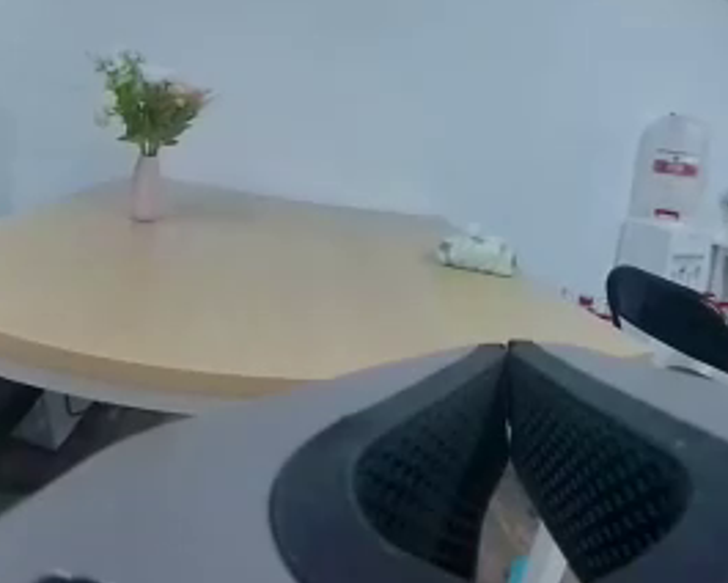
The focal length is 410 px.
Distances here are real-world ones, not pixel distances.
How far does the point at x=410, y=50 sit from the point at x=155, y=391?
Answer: 125.5 centimetres
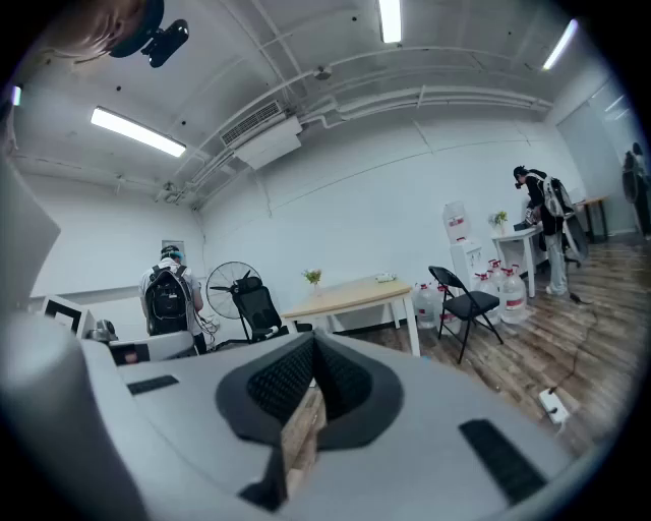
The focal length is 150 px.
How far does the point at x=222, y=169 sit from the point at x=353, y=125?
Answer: 230.5 centimetres
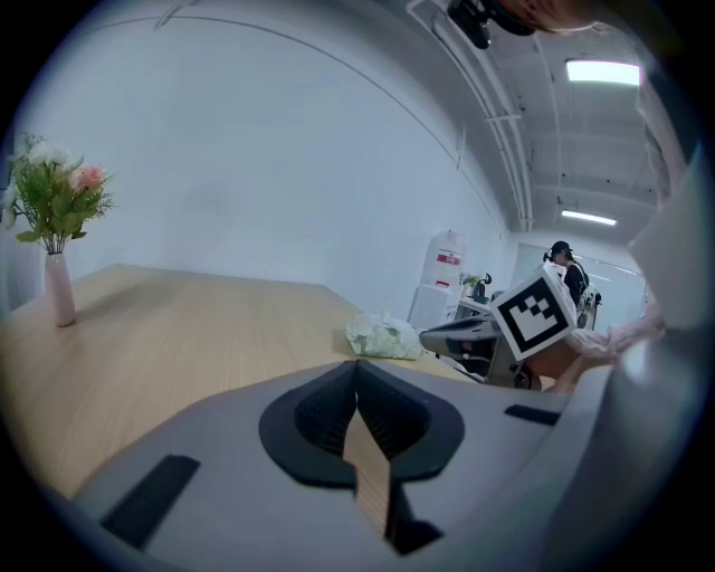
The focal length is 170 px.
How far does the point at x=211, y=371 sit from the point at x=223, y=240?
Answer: 61.7 centimetres
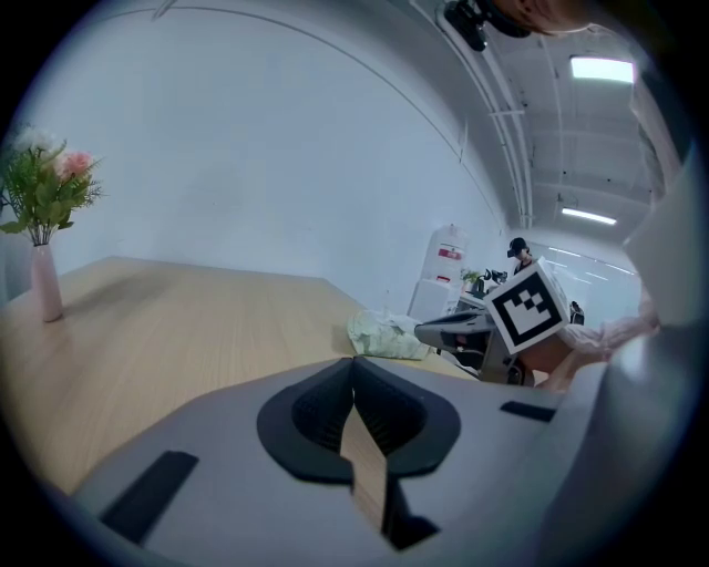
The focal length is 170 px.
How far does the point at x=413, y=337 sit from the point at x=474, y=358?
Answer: 13.7 centimetres
